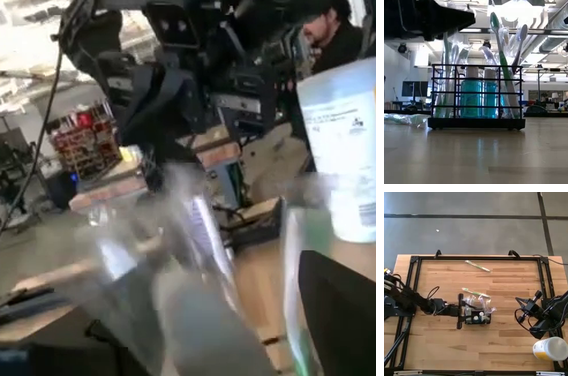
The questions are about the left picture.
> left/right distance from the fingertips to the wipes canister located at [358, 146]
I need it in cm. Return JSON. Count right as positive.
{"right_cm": 16.7}
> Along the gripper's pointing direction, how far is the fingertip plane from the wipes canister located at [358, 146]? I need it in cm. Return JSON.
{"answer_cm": 33.5}
